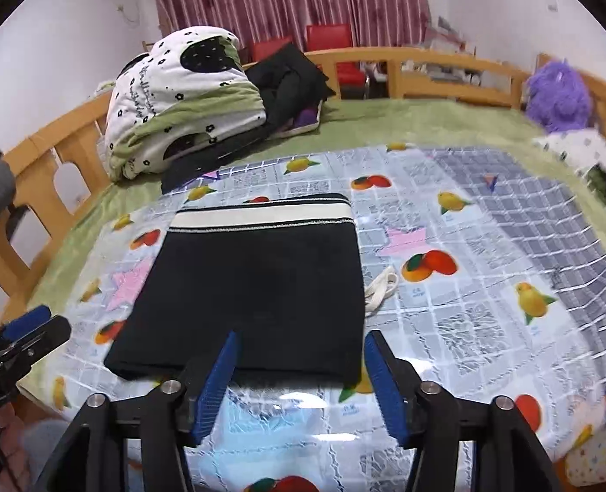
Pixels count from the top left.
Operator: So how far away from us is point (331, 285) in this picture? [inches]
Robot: About 11.4 in
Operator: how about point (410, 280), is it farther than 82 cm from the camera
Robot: No
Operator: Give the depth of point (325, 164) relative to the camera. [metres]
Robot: About 0.587 m
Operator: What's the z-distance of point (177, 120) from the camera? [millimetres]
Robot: About 643 mm
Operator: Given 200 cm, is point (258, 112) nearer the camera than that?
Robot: Yes
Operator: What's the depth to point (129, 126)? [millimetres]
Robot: About 660 mm
